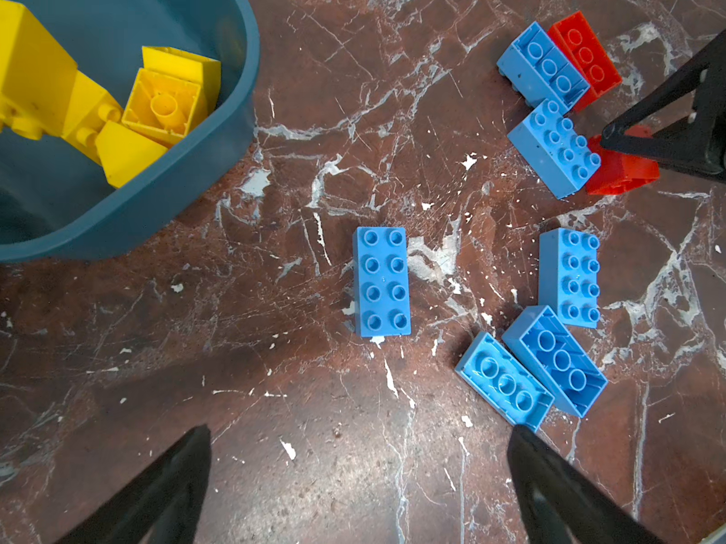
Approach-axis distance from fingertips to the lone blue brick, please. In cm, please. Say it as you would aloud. ten centimetres
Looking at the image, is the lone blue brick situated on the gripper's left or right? right
